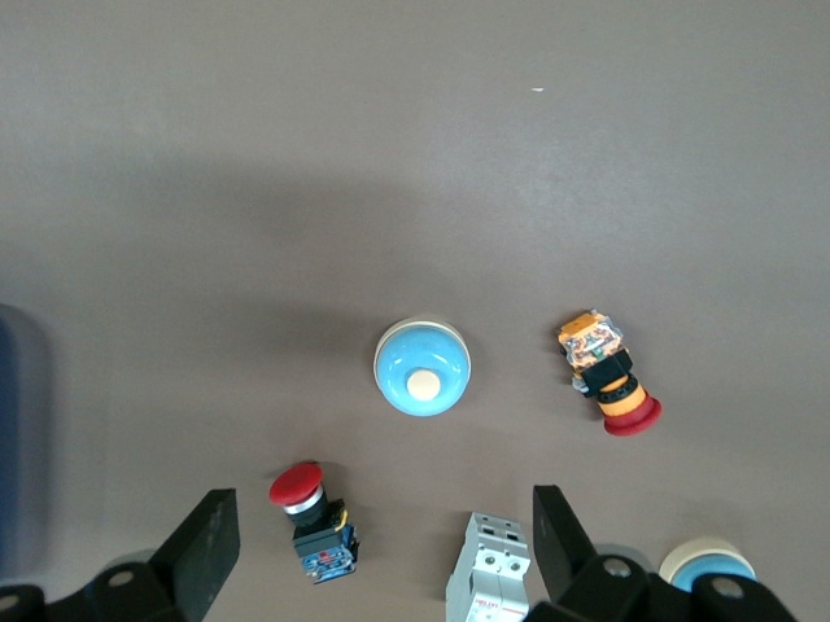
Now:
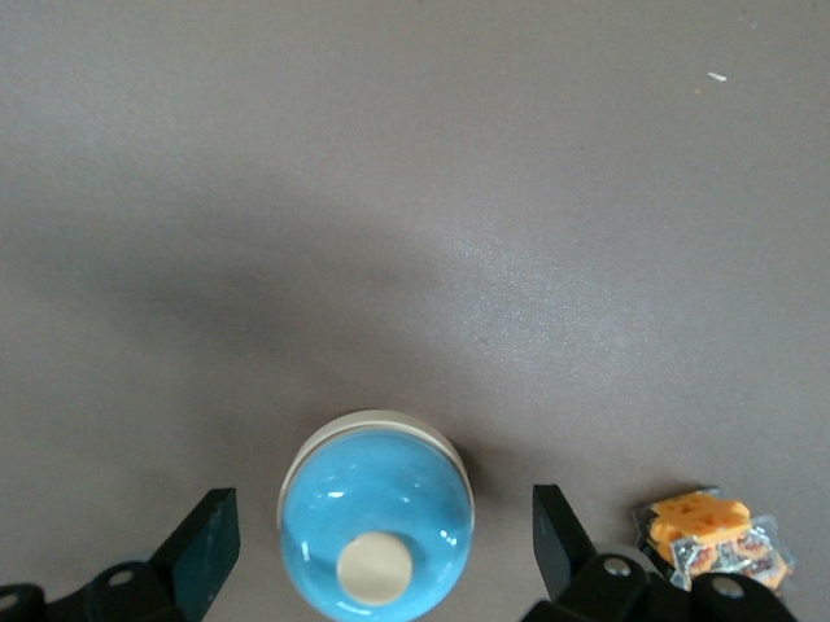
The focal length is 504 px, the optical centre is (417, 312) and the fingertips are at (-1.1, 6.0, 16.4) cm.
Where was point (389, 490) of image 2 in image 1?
[422, 352]
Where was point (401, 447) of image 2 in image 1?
[425, 332]
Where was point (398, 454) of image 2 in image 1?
[424, 334]
